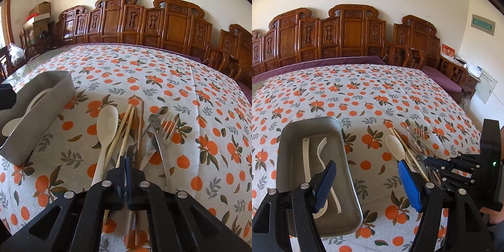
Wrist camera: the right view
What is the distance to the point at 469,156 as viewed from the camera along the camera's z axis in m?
0.18

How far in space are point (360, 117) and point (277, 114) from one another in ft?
0.87

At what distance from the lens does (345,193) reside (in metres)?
0.18

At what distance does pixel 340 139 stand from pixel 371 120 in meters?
0.10

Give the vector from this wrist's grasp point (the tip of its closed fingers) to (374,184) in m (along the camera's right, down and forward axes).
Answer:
(0.007, 0.066, 0.072)

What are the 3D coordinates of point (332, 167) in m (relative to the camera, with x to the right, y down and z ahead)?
(-0.043, 0.039, 0.101)

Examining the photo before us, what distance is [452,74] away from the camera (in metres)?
1.15

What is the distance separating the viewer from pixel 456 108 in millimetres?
466

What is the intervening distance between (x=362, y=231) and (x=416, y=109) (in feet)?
1.22

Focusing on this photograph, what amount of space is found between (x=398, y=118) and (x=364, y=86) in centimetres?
19.2

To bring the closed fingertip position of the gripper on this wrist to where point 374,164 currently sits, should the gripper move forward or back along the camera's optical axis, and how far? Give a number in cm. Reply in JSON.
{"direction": "forward", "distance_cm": 10.0}

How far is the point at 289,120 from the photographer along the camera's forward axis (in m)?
0.26

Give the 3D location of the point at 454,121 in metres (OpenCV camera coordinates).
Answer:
(0.292, -0.019, 0.387)

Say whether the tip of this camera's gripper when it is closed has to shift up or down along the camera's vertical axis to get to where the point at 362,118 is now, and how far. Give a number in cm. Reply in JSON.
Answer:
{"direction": "up", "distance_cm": 6.2}

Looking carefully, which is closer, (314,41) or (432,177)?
(432,177)

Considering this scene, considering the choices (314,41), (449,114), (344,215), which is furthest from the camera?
(314,41)

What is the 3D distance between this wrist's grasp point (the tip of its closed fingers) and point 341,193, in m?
0.10

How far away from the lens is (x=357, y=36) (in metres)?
0.97

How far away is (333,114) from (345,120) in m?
0.04

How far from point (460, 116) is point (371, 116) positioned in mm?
391

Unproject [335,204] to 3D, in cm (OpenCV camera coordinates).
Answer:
(-6.9, 13.1, 16.0)

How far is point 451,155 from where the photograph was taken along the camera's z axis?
276 millimetres

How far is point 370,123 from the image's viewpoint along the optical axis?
30.5 centimetres

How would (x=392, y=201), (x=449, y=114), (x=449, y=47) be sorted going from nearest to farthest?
1. (x=392, y=201)
2. (x=449, y=114)
3. (x=449, y=47)

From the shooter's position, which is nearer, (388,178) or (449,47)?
(388,178)

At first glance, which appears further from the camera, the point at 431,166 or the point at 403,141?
the point at 403,141

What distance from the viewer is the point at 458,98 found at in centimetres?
108.9
